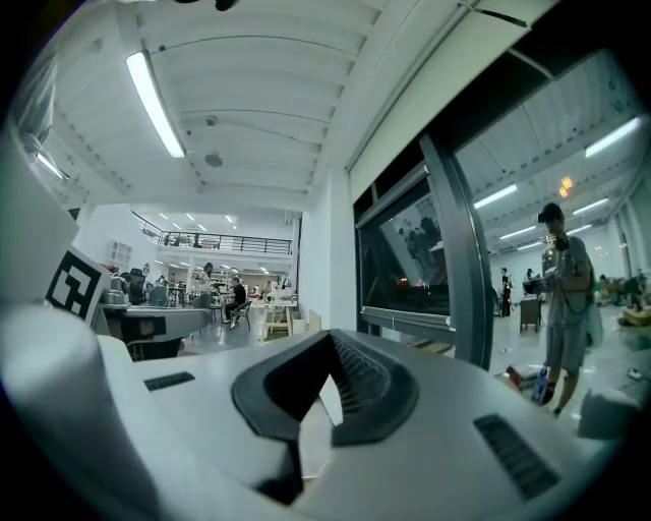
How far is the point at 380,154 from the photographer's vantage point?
0.978 m

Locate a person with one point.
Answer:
[565, 296]

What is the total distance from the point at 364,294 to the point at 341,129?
4.877 feet

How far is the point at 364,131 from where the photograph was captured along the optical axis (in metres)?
1.101

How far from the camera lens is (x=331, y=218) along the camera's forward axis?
4.574 ft

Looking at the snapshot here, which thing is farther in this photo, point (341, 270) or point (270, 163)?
point (270, 163)

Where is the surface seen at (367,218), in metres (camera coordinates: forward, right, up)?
(1.232, 0.310, 0.318)

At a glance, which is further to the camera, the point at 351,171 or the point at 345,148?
the point at 351,171

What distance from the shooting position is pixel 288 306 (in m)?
2.211

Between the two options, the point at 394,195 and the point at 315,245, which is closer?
the point at 394,195

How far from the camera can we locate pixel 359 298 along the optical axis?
127.6cm

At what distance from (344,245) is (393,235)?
484mm

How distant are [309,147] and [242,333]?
3538mm

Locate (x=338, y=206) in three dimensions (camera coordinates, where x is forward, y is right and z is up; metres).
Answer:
(1.441, 0.075, 0.489)

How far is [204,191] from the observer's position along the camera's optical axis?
201.0 cm

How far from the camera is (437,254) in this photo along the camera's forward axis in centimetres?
64.7

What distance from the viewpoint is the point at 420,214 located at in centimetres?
75.9

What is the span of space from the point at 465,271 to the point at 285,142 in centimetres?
199.5
